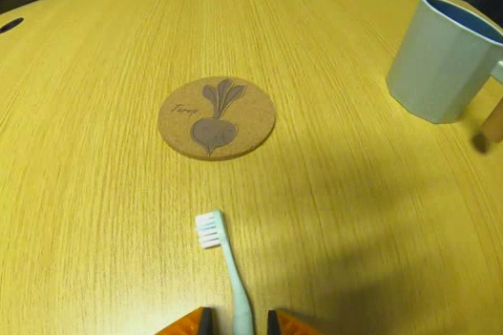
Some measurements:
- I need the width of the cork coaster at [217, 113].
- 8.3 cm
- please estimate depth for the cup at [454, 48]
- 14.1 cm
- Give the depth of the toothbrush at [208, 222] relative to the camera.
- 16.6 cm
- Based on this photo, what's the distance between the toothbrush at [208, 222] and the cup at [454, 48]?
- 20.5 cm
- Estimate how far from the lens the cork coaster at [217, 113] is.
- 21.3 cm
